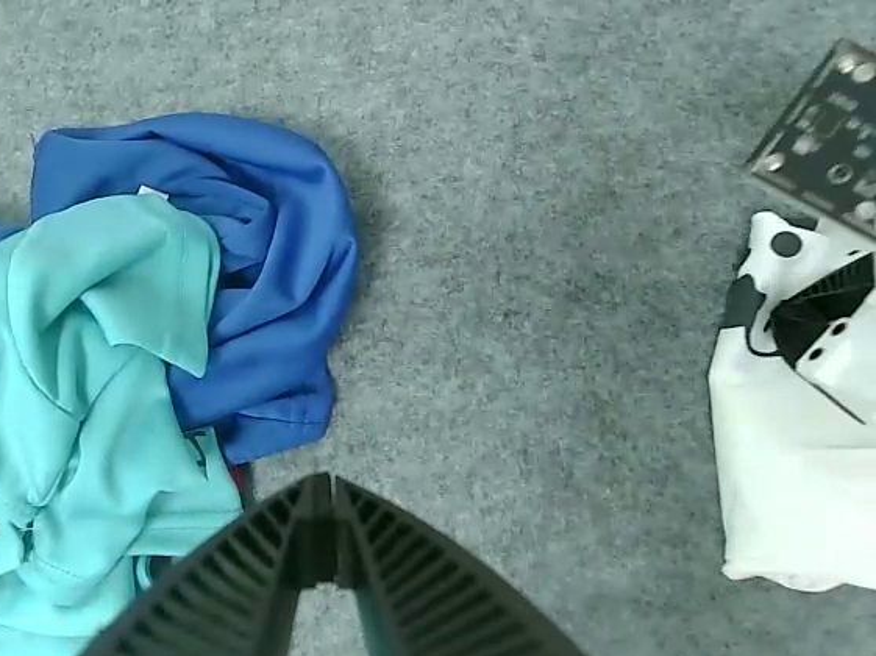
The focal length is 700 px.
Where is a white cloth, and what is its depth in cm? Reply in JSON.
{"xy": [794, 459], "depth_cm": 27.1}
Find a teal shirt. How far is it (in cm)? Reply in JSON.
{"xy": [27, 414], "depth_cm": 23.8}
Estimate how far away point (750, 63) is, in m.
0.304
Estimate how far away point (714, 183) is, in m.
0.300
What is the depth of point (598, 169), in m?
0.306
